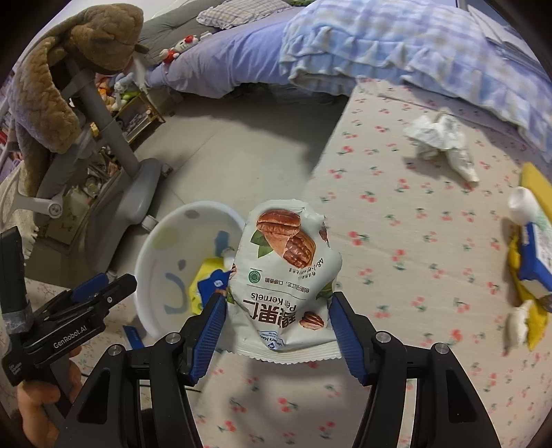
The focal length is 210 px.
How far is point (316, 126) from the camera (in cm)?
69.3
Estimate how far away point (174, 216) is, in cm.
26.7
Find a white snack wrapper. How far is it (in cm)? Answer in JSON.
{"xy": [286, 268], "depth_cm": 10.5}
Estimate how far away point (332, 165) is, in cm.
21.7
